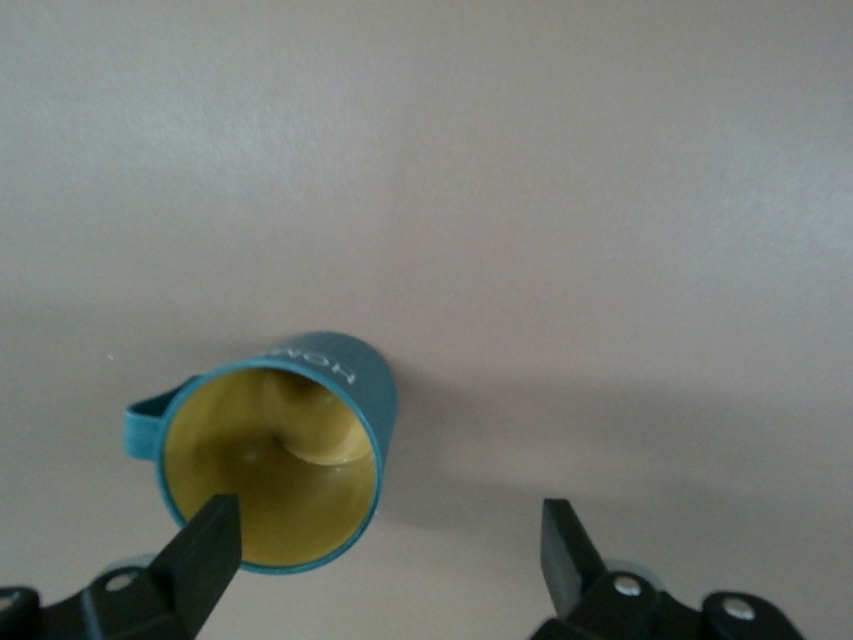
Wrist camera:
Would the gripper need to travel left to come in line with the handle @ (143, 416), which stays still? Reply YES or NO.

YES

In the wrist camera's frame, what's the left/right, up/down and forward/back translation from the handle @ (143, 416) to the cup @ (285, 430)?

0.034 metres to the right / 0.022 metres down / 0.080 metres forward

